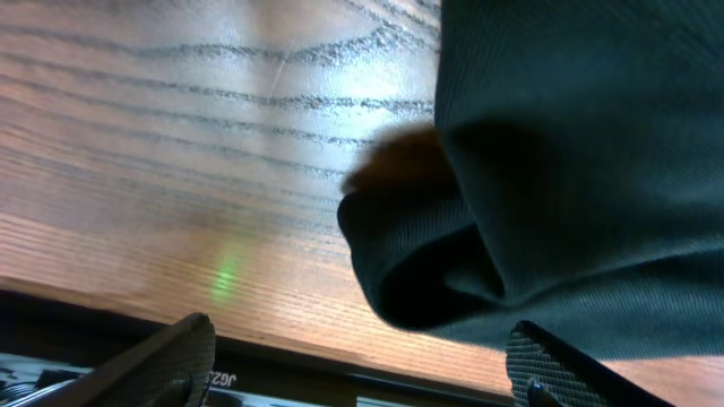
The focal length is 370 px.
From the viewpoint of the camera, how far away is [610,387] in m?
0.061

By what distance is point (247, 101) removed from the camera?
0.286ft

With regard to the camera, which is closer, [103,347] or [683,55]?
[683,55]

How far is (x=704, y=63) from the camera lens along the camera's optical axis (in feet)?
0.204

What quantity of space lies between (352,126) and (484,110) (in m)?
0.032

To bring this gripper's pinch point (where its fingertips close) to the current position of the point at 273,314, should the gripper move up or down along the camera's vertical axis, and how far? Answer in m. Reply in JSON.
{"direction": "down", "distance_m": 0.022}

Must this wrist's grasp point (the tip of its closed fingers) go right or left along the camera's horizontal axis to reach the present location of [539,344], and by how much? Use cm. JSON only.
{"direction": "right", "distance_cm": 4.0}

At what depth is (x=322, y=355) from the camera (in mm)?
230

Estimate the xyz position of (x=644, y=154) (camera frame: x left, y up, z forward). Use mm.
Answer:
(-59, 11, 76)

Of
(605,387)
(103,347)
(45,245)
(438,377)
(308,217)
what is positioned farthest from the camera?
(438,377)

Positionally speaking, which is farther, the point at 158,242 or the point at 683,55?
the point at 158,242

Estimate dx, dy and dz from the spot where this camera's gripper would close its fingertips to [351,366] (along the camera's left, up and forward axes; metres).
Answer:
(0.007, -0.073, 0.145)

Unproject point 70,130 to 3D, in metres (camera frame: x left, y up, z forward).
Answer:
(0.079, 0.020, 0.098)

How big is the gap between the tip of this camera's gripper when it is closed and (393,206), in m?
0.034

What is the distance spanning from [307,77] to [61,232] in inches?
4.90

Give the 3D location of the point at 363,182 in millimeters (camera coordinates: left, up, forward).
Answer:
(0, 6, 106)

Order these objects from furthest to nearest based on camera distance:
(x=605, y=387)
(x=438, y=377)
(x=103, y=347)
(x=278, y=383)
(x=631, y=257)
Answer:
(x=438, y=377) → (x=278, y=383) → (x=103, y=347) → (x=631, y=257) → (x=605, y=387)

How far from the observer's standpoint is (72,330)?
0.183 metres

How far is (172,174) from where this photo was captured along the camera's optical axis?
10.9 cm

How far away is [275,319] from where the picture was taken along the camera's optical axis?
7.46 inches

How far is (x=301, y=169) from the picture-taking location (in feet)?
0.340

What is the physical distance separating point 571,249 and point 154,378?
0.312 feet

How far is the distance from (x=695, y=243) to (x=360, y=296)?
0.115 m

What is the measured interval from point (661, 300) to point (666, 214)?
0.129 feet

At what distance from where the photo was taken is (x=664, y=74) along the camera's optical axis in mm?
64

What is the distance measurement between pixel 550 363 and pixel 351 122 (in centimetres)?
6.9

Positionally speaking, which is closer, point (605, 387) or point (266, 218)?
point (605, 387)
